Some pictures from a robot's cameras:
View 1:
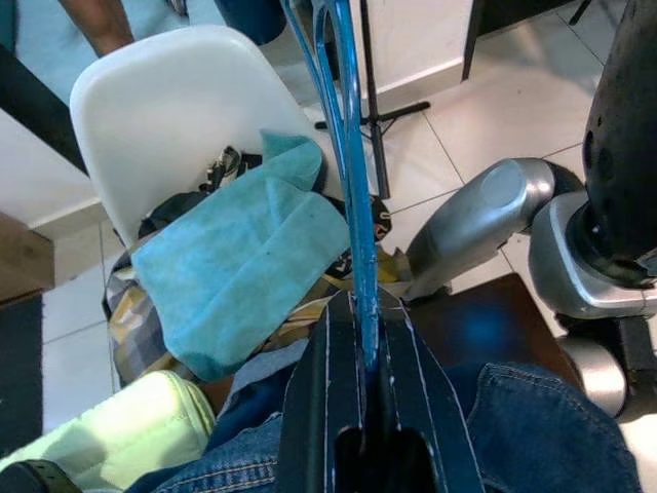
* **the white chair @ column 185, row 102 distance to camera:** 54 centimeters.
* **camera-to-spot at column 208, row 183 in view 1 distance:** 58 centimeters.
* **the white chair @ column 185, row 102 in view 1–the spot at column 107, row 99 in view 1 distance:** 9 centimeters.
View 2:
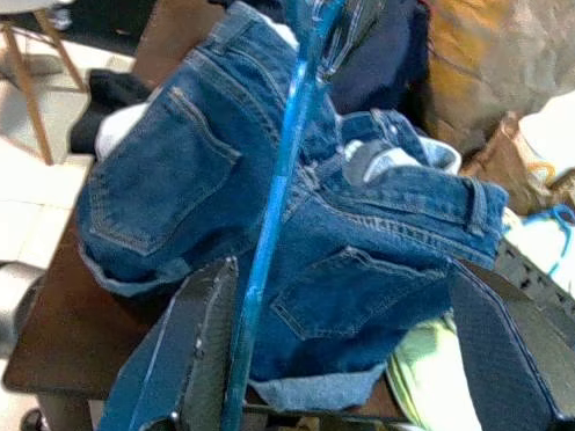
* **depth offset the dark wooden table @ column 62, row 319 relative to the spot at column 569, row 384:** 31 centimeters.
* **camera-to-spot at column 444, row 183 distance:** 37 centimeters.
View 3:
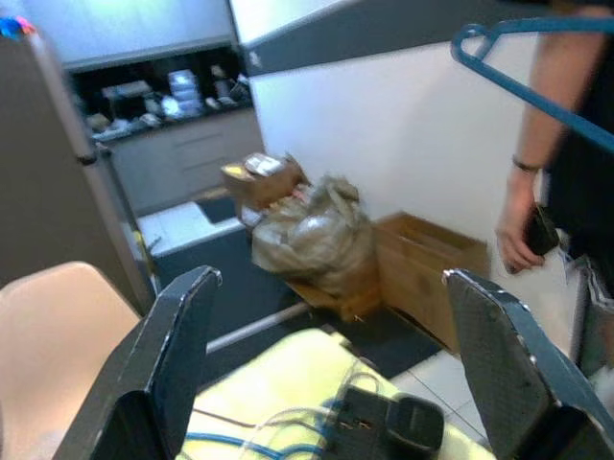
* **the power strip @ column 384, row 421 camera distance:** 33 centimeters.
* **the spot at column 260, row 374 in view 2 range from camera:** 37 centimeters.
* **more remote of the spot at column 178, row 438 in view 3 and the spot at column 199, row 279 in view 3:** The spot at column 199, row 279 in view 3.
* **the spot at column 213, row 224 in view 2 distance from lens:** 34 centimeters.
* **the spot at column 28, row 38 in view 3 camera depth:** 133 centimeters.
